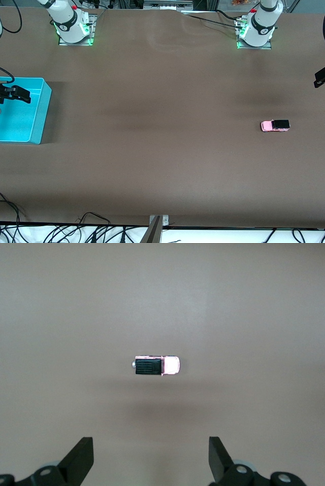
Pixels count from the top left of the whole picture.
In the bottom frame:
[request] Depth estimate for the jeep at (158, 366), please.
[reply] 53.4 cm, roughly.
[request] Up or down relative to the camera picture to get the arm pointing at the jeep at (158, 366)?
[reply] Up, as the camera sees it.
